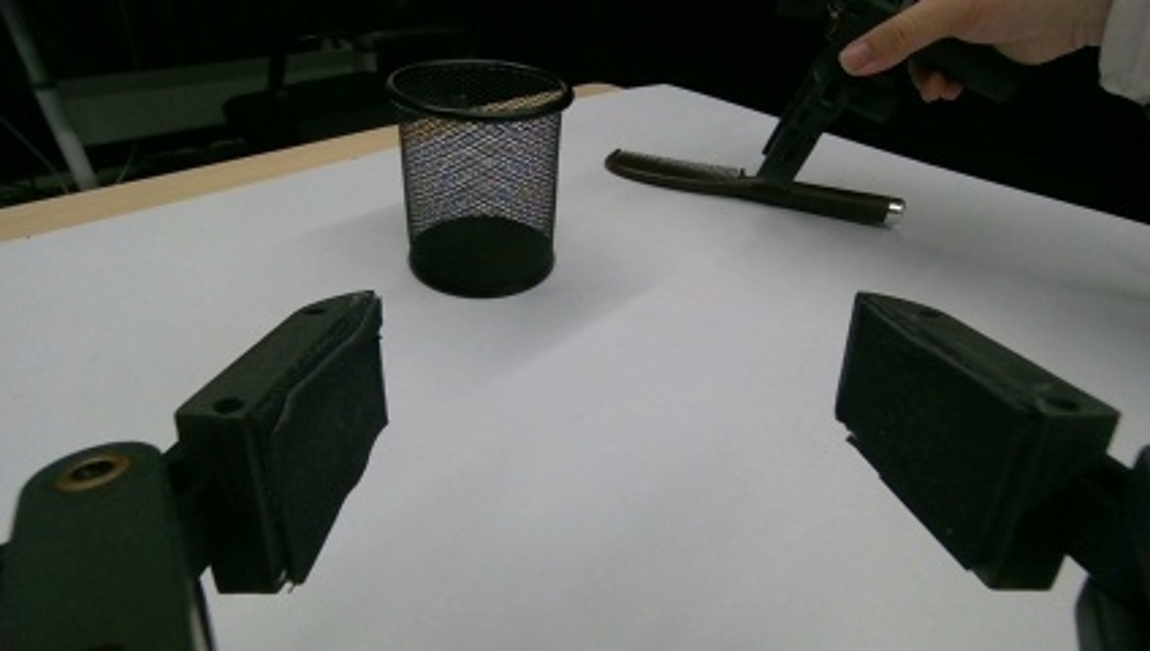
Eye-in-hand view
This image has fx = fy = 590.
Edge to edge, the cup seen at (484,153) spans 7.5 centimeters.
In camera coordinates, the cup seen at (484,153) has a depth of 26.6 centimeters.
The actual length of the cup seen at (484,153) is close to 12.8 centimeters.
